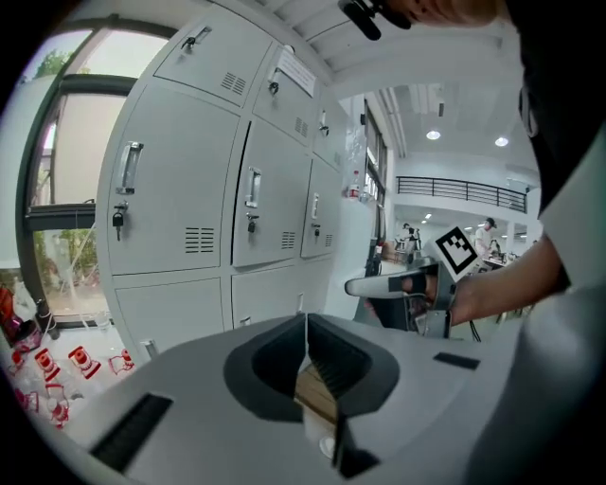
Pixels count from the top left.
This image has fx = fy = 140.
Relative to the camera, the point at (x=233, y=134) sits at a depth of 12 in.
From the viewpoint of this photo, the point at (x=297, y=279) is 24 in away.
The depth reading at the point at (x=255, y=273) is 17 in.
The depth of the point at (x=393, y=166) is 180 in.
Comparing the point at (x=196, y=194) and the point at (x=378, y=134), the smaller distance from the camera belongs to the point at (x=196, y=194).
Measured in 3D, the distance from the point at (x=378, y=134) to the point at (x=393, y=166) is 53 in.
